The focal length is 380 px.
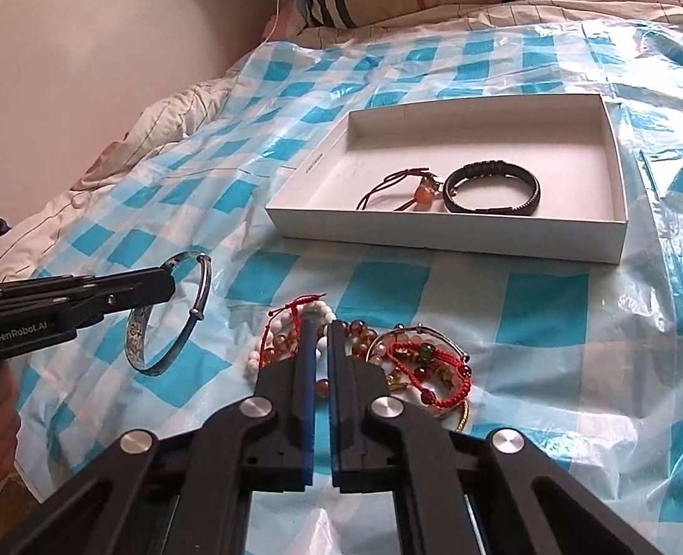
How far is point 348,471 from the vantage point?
7.1 centimetres

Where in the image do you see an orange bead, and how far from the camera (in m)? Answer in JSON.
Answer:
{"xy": [426, 194], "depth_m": 0.302}

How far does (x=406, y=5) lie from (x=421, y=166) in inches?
27.07

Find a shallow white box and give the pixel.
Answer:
(612, 170)

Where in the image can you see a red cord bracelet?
[435, 383]

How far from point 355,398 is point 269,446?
0.078 ft

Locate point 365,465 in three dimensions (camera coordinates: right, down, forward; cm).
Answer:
(0.5, 3.9, 7.2)

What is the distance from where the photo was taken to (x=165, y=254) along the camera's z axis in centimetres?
40.6

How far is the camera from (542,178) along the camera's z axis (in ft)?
0.919

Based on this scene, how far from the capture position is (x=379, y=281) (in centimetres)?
27.6

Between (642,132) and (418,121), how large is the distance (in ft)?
0.789

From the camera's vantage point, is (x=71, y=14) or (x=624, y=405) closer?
(x=624, y=405)

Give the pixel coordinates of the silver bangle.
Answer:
(169, 314)

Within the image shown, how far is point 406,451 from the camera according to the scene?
68 mm

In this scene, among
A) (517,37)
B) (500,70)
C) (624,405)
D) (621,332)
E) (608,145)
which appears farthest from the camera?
(517,37)

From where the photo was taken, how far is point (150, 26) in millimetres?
776

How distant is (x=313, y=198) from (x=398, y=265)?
14.4cm

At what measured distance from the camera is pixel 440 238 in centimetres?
26.3

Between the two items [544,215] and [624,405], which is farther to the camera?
[544,215]

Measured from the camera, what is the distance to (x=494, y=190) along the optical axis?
0.292 m

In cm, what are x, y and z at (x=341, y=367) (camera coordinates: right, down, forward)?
(0.0, 2.3, 9.8)

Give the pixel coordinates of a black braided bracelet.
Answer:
(492, 189)
